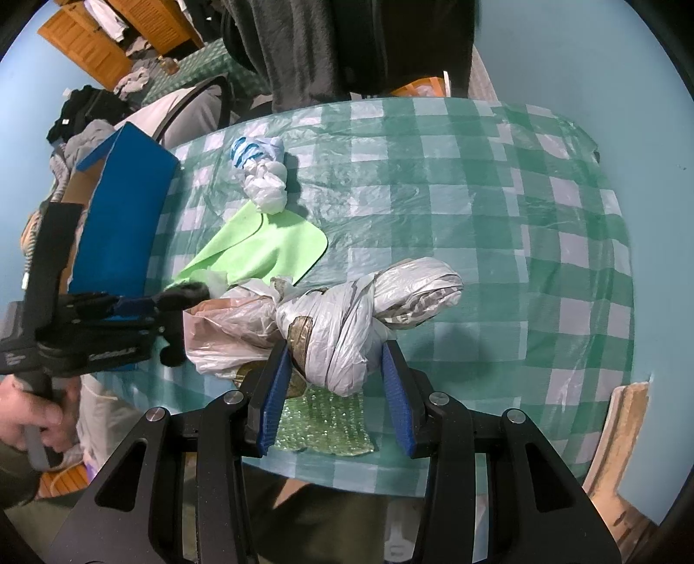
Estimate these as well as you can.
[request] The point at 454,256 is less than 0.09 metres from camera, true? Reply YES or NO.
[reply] NO
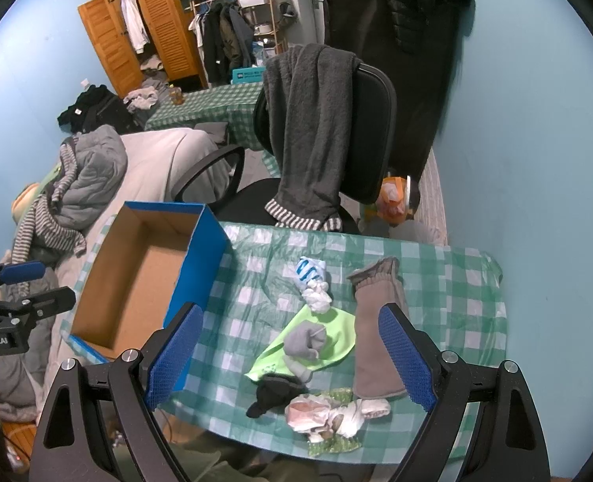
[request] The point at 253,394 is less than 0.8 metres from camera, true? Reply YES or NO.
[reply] YES
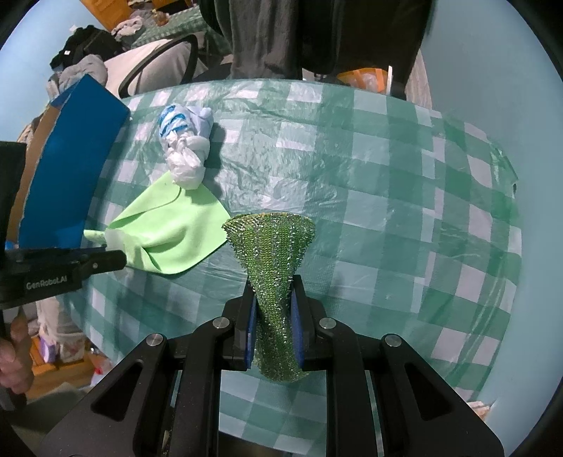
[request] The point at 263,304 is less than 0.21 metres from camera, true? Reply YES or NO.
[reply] YES
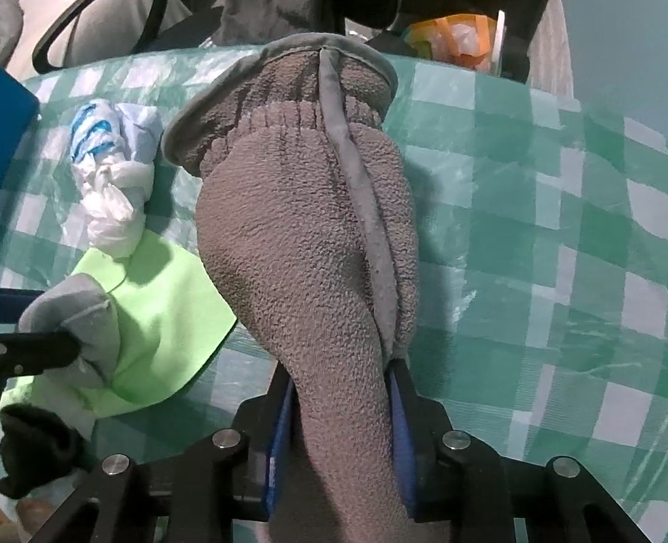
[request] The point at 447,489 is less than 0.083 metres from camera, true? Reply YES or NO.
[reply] YES
